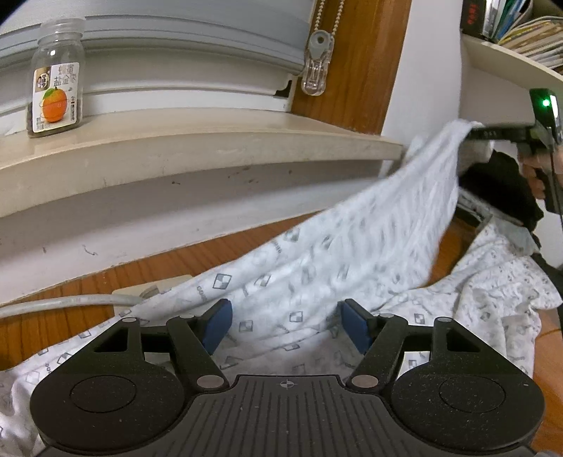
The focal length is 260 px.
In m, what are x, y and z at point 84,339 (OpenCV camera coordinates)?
(-0.117, 0.059, 0.111)

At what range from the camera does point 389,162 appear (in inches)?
17.10

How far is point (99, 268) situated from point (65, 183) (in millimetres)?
99

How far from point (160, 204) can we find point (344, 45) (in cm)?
27.8

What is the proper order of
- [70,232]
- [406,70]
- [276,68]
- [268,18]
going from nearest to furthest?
[70,232], [268,18], [276,68], [406,70]

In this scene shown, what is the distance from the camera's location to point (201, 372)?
0.064 meters

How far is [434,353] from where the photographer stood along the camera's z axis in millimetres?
67

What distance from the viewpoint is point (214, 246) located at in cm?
24.0

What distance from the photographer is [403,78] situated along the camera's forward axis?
1.127 feet

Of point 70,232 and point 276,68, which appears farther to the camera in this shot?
point 276,68

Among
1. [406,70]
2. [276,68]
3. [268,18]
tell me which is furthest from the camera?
[406,70]

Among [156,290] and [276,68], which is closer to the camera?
[156,290]

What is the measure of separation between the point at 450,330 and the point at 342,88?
303mm

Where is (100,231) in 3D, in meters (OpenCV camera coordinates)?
(-0.141, -0.005, 0.164)

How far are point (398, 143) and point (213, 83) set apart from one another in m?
0.268

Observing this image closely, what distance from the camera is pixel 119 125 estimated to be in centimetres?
14.2

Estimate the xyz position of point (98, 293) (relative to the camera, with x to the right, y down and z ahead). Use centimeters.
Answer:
(-14.1, 4.1, 15.8)

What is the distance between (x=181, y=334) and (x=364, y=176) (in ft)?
1.217

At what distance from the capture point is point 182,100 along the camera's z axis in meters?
0.239

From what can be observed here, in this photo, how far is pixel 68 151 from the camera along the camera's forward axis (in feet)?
0.305

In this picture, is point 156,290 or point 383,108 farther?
point 383,108

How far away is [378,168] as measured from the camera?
41.4cm

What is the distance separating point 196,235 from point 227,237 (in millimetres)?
33
